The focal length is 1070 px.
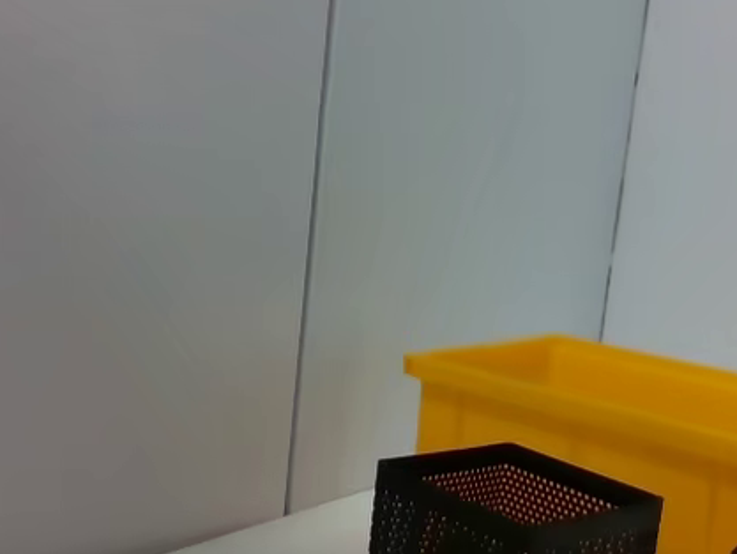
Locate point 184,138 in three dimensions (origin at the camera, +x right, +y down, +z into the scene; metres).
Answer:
(-0.092, -0.069, 0.539)

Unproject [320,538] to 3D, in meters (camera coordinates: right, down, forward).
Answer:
(-0.027, 0.150, 0.612)

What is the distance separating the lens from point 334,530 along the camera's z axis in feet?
2.057

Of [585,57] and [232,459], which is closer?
[232,459]

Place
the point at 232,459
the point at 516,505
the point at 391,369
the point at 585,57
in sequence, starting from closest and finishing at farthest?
the point at 516,505 → the point at 232,459 → the point at 391,369 → the point at 585,57

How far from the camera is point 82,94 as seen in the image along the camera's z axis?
1.599 feet

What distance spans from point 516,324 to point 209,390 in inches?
12.65

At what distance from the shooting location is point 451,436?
21.07 inches

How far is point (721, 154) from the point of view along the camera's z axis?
89.4cm

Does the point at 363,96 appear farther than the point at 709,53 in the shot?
No

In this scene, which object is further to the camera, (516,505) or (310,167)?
(310,167)

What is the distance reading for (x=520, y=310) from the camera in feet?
2.725

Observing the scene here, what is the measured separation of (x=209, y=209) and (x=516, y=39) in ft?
1.010

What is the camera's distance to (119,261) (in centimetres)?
51.8

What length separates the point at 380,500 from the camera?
38.6 centimetres

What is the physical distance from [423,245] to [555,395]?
0.796ft

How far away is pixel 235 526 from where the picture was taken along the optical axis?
61.2 cm

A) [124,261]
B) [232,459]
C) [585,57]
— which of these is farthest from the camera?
[585,57]

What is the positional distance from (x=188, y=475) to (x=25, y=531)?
10.1cm

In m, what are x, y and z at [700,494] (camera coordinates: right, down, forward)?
(0.135, 0.089, 0.448)

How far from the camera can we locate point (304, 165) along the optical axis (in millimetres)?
612

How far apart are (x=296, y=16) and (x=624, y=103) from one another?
0.411 metres

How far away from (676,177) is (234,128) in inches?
18.75
